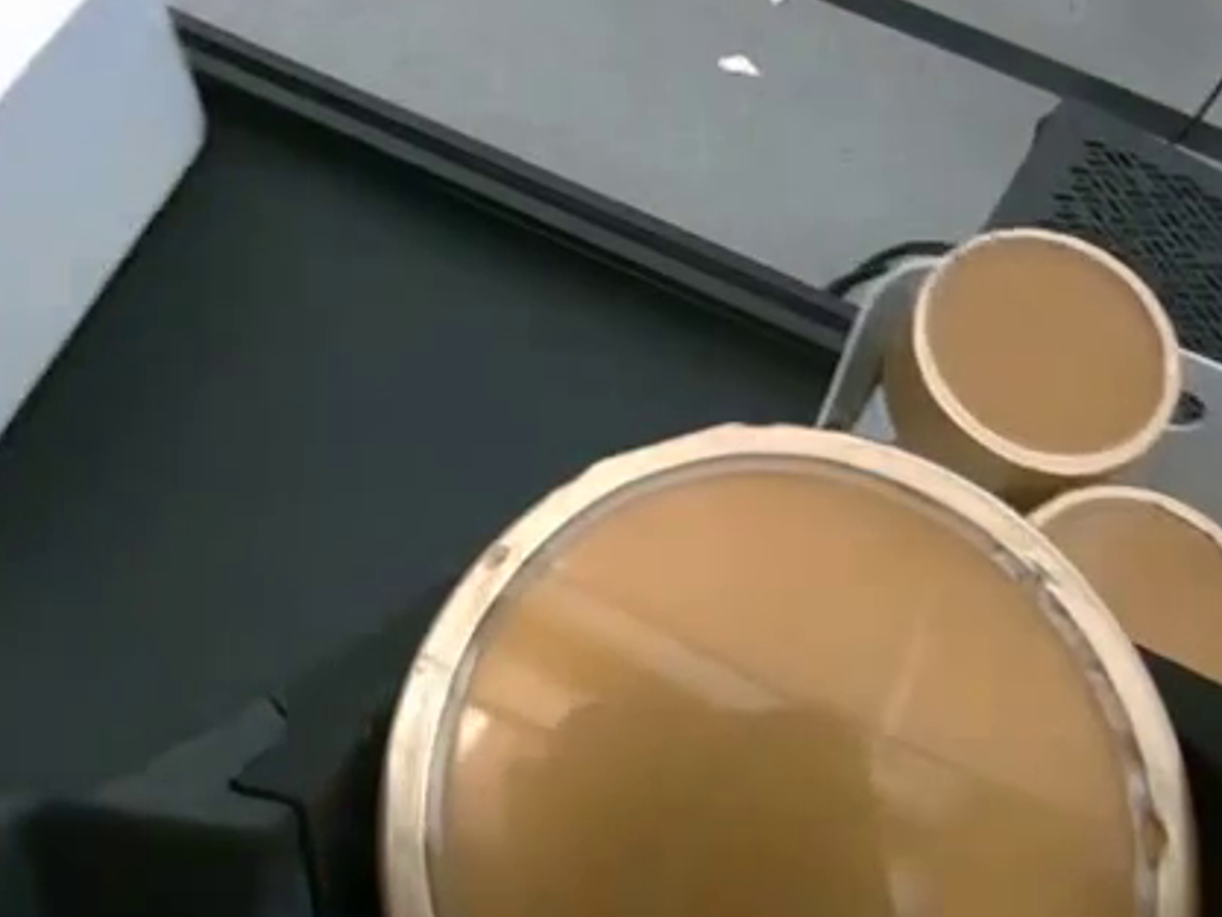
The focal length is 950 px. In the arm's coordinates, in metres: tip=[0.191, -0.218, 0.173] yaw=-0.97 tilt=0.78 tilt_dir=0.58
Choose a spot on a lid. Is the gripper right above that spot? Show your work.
Lid: at (783, 745)
Where the gripper would land: (757, 624)
Error right in the image ~ -0.002 m
Error up in the image ~ -0.017 m
Image right, in the arm's axes = (cos(yaw), sin(yaw)) = (cos(-0.97), sin(-0.97)) = (0.565, -0.825)
Image up, in the arm's axes = (-sin(yaw), cos(yaw)) = (0.825, 0.565)
Move = error right * image right + error up * image up = -0.002 * (0.565, -0.825) + (-0.017) * (0.825, 0.565) = (-0.015, -0.008) m
Goal = tip + move = (0.191, -0.218) + (-0.015, -0.008) = (0.176, -0.226) m
Length of the move = sqrt((-0.015)**2 + (-0.008)**2) = 0.017 m
Lined up (within 0.02 m)? 0.017 < 0.02, so yes
